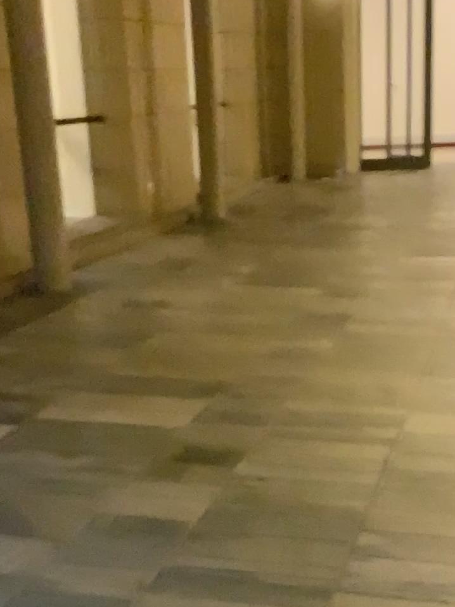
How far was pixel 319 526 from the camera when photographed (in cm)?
273

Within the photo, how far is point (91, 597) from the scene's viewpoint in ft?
7.88

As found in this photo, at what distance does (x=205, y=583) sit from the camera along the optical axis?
8.04 ft

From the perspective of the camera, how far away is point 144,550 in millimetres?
2642

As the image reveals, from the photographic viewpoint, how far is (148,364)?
4.26m

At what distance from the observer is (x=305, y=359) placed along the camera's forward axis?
4243 mm

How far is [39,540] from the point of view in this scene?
8.93ft

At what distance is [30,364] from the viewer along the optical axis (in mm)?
4341
